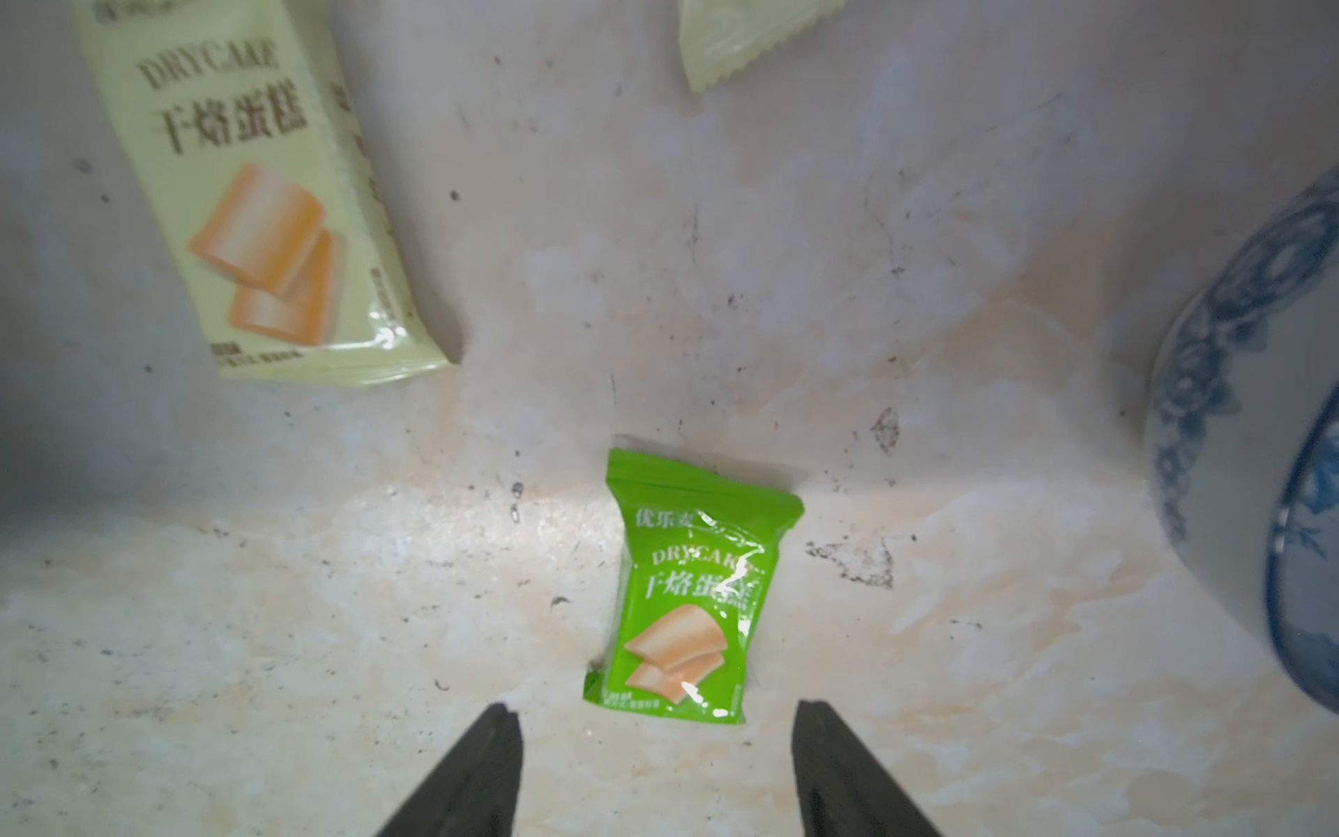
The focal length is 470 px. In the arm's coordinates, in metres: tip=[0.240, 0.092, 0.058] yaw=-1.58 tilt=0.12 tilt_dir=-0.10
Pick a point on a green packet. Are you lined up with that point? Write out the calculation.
Green packet: at (704, 524)
Where the gripper would land: (678, 593)
Offset right in the picture ≈ 0.007 m
Offset up in the picture ≈ 0.018 m
Picture right, in the arm's axes = (cos(yaw), sin(yaw)) = (cos(-1.58), sin(-1.58)) = (-0.009, -1.000)
Picture up, in the arm's axes = (-sin(yaw), cos(yaw)) = (1.000, -0.009)
Move = offset right × picture right + offset up × picture up = 0.007 × (-0.009, -1.000) + 0.018 × (1.000, -0.009) = (0.018, -0.007) m
Goal = tip + move = (0.240, 0.092) + (0.018, -0.007) = (0.258, 0.085) m
Length of the move = √(0.018² + (-0.007)²) = 0.019 m
Lined up (within 0.02 m)? 0.019 < 0.02, so yes
